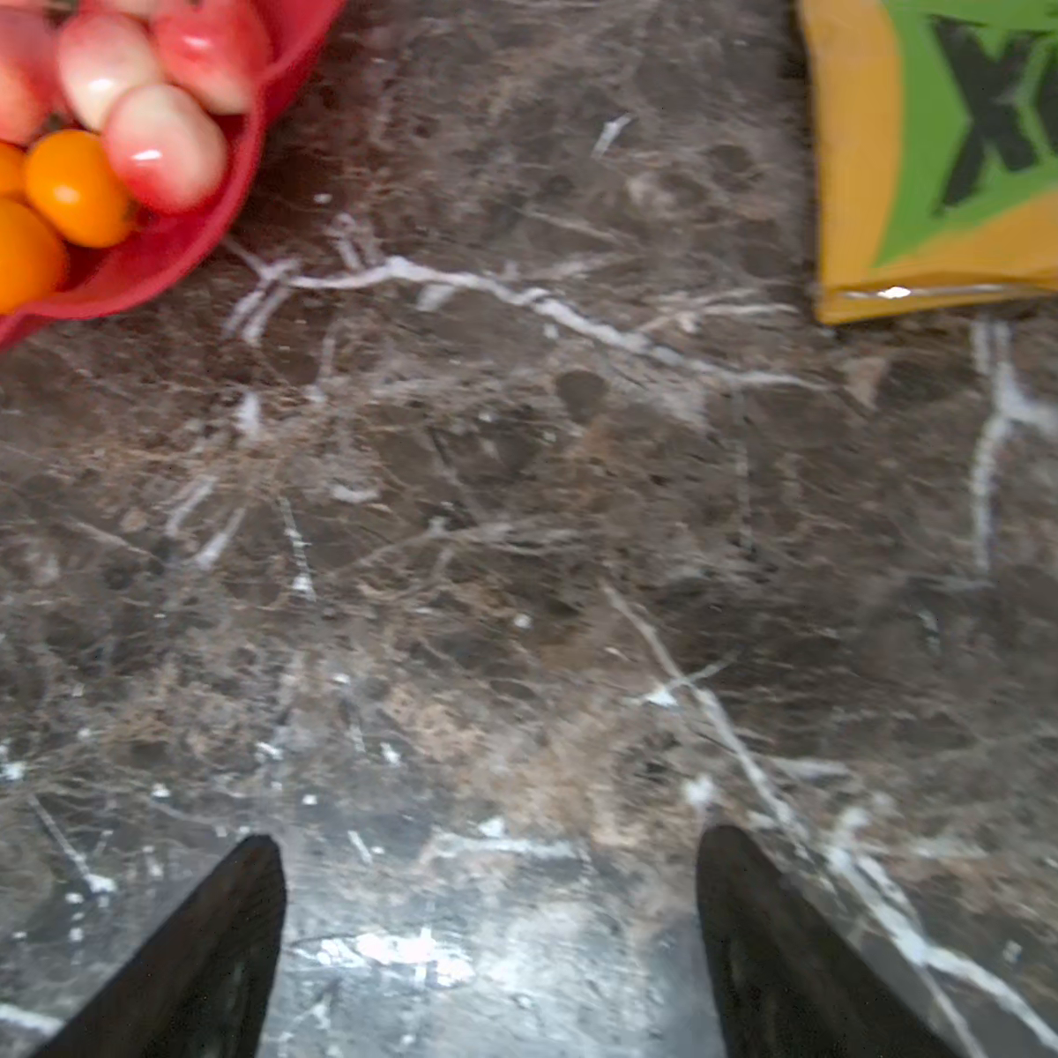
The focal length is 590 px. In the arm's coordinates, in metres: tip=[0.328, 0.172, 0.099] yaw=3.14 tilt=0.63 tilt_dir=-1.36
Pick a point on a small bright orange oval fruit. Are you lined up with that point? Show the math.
Small bright orange oval fruit: at (3, 258)
Spot straight below the gripper: (537, 752)
Gap right in the picture ≈ -0.165 m
Gap up in the picture ≈ 0.141 m
Picture right, in the arm's axes = (cos(yaw), sin(yaw)) = (cos(3.14), sin(3.14)) = (-1.000, 0.002)
Picture up, in the arm's axes = (-sin(yaw), cos(yaw)) = (-0.002, -1.000)
Move = gap right * picture right + gap up * picture up = -0.165 * (-1.000, 0.002) + 0.141 * (-0.002, -1.000) = (0.165, -0.141) m
New position = tip + move = (0.328, 0.172) + (0.165, -0.141) = (0.493, 0.031) m
Length of the move = sqrt(0.165^2 + (-0.141)^2) = 0.217 m
Lined up (within 0.02 m)? 0.217 >= 0.02, so no
